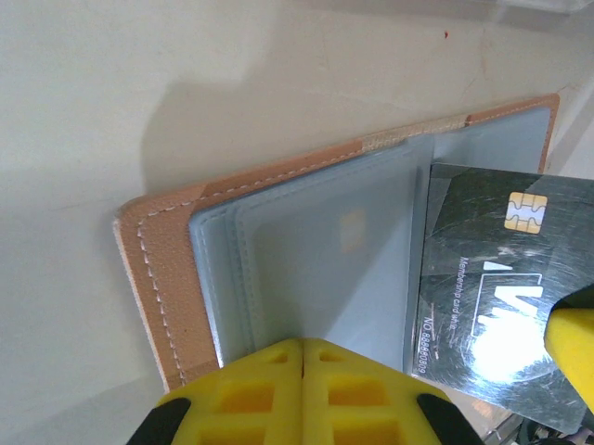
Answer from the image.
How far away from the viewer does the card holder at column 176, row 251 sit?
Approximately 6.7 cm.
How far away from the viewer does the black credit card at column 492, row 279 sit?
Approximately 9.9 cm.
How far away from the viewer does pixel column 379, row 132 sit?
Approximately 9.3 cm.
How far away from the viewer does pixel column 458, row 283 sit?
Approximately 10.5 cm.
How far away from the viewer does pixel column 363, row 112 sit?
Approximately 8.8 cm.
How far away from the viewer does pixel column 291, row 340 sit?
Approximately 8.7 cm.
